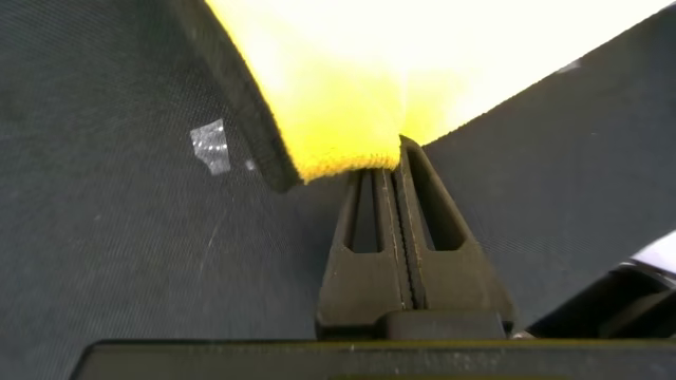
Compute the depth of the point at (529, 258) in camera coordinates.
Somewhere near 0.248 m.
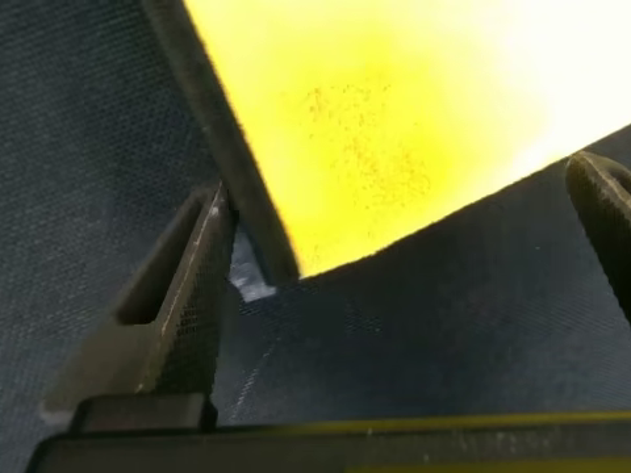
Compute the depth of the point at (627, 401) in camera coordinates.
Somewhere near 0.196 m.
